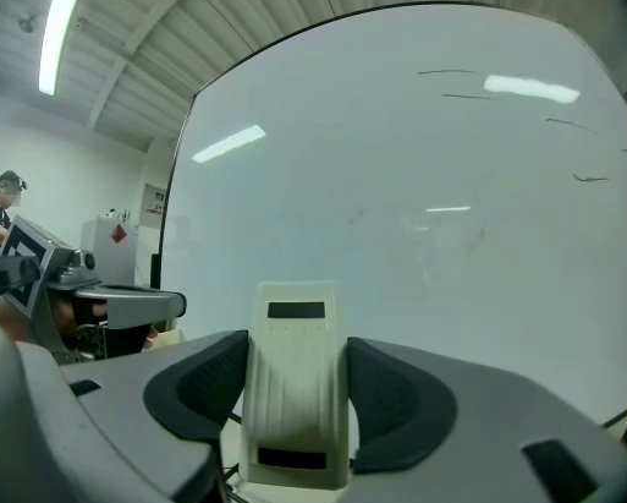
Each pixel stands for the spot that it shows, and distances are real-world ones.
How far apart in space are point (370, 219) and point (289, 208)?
0.117 metres

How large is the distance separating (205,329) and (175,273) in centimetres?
16.0

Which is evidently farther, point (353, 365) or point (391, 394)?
point (353, 365)

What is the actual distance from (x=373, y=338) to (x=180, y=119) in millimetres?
2780

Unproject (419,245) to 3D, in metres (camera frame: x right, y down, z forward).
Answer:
(0.121, -0.006, 0.195)

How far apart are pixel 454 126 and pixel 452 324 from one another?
245 mm

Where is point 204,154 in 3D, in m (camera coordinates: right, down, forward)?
(-0.254, -0.227, 0.362)

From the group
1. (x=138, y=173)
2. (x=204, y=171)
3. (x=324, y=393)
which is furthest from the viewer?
(x=138, y=173)

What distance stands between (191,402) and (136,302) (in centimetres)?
13.4

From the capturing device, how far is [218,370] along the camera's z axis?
64 millimetres

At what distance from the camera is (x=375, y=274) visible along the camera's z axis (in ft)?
0.696

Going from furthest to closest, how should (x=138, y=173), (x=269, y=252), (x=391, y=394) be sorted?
1. (x=138, y=173)
2. (x=269, y=252)
3. (x=391, y=394)

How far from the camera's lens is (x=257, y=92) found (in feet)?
1.049

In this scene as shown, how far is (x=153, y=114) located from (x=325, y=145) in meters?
2.638

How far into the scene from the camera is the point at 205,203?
1.114 feet

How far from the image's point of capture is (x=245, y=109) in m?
0.327

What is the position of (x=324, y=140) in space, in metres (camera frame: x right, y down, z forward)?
(0.018, -0.166, 0.249)

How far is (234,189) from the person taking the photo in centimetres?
31.1

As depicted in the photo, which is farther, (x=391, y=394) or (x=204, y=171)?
(x=204, y=171)

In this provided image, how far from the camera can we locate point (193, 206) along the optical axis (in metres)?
0.356

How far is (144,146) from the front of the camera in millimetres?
1731

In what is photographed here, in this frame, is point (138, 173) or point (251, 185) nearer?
point (251, 185)

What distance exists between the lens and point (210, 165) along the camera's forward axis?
34.7cm
